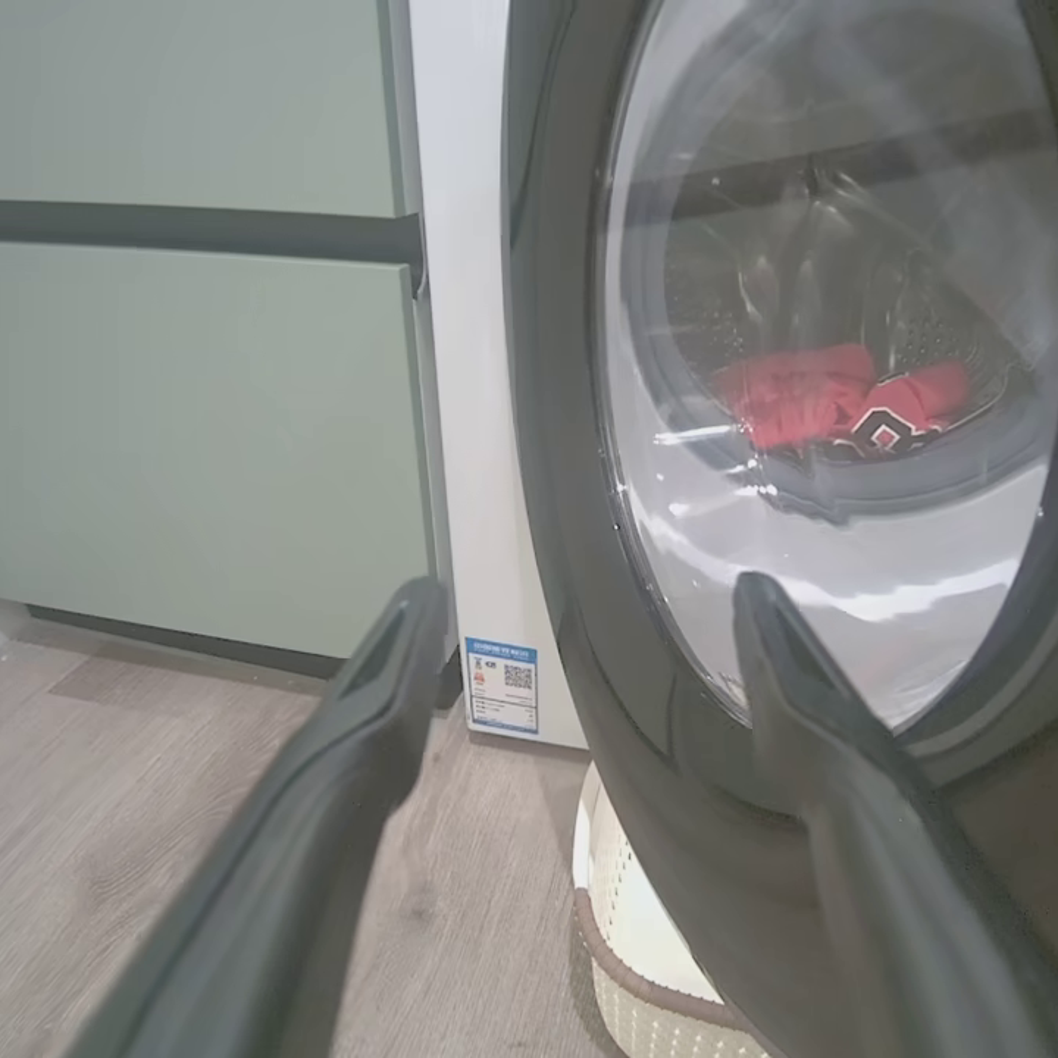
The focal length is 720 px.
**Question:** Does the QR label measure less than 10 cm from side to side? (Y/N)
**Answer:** Y

